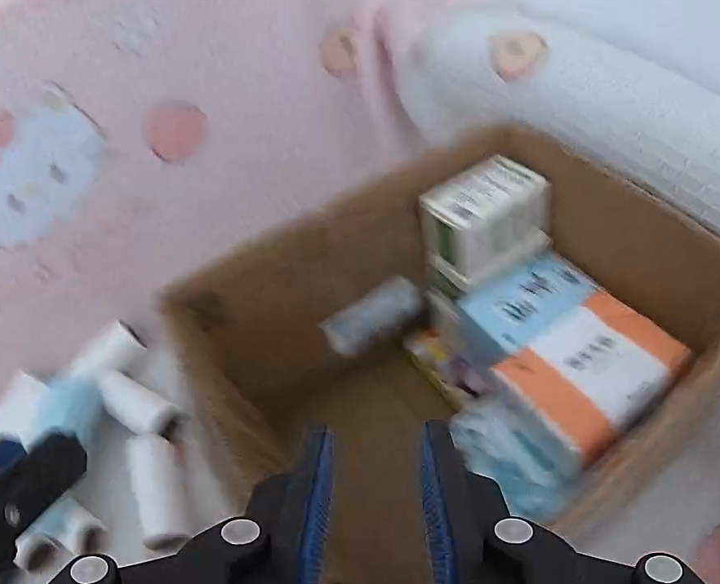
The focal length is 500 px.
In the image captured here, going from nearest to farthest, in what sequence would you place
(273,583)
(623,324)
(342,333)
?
1. (273,583)
2. (623,324)
3. (342,333)

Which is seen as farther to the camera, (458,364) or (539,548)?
(458,364)

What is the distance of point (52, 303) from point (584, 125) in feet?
1.768

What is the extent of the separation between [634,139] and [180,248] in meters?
0.481

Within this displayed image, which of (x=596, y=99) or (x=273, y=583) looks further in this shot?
(x=596, y=99)

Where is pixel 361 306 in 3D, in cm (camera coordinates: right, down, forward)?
(0.1, 1.2, 41.9)

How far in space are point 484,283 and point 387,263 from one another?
8.4cm

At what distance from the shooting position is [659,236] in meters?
0.298

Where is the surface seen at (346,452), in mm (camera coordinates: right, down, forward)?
(-12, 137, 417)

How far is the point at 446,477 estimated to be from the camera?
3.70 inches

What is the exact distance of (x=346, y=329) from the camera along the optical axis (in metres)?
0.425

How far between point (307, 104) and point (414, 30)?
0.180 m

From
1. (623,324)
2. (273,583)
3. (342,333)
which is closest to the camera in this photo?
(273,583)

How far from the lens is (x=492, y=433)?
337 mm

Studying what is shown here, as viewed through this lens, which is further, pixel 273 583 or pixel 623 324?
pixel 623 324

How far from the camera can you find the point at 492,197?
14.06 inches

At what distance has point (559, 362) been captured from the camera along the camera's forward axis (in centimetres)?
30.0

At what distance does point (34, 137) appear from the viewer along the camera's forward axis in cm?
43.2

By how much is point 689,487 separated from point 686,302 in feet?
0.550

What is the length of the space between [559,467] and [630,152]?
0.221 meters

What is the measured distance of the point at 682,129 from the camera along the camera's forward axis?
290 mm

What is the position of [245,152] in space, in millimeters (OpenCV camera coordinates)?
(-139, -169, 583)

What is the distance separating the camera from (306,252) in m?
0.374
